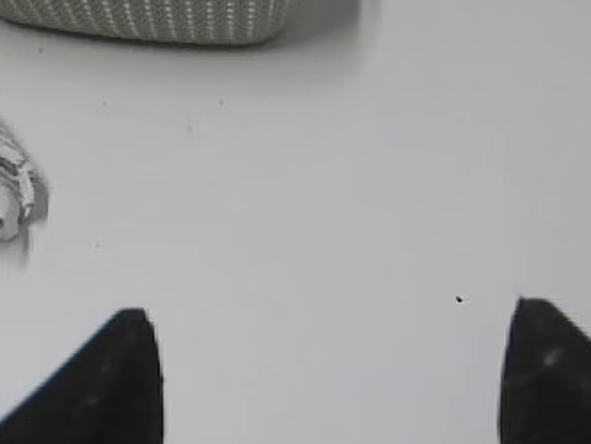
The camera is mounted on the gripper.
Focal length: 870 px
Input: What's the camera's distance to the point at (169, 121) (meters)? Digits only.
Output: 0.452
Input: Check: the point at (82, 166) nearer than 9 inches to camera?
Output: nope
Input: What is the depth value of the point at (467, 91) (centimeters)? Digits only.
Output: 46.9
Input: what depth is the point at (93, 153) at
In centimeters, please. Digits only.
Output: 43.9
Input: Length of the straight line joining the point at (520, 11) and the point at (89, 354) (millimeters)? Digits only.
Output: 458
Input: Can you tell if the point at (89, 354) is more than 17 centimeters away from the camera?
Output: nope
